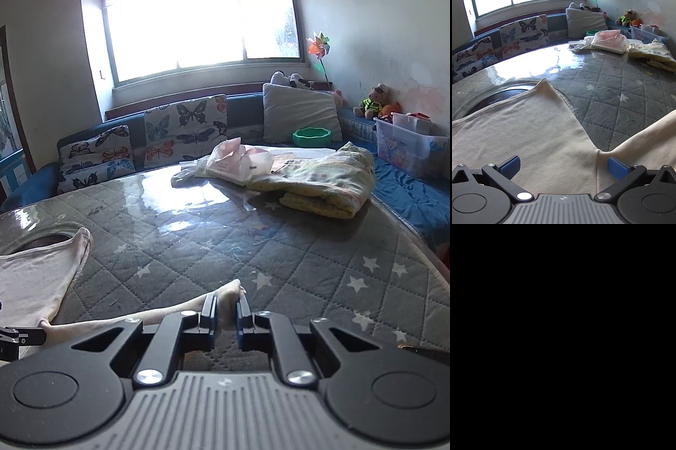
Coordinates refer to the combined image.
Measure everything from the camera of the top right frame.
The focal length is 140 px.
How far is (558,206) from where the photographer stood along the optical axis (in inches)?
1.96

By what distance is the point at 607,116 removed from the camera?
0.720ft

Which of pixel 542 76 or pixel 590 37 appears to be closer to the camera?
pixel 542 76

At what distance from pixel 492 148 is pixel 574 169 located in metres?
0.135

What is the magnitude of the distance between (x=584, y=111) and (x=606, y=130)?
0.053 metres

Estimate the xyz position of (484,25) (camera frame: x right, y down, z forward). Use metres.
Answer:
(-1.311, -1.489, 1.654)

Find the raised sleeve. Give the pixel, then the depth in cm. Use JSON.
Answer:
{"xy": [664, 138], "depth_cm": 16.4}

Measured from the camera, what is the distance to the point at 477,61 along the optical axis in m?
1.281

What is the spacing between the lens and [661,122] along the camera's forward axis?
0.171 m

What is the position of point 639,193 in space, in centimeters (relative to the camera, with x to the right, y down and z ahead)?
(3.8, 4.0, 5.2)

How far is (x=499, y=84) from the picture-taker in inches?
13.19

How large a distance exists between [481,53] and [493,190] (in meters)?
1.758

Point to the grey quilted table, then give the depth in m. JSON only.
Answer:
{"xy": [628, 98], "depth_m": 0.248}

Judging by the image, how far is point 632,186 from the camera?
6.5cm

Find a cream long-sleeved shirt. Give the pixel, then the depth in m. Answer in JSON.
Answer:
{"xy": [520, 134], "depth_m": 0.209}

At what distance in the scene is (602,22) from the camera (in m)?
1.591

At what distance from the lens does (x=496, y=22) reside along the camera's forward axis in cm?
171.8

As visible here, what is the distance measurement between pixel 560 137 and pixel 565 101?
8.3 centimetres

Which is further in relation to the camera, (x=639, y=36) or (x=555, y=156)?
(x=639, y=36)

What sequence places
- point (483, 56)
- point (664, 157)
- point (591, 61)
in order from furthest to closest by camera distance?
point (483, 56), point (591, 61), point (664, 157)
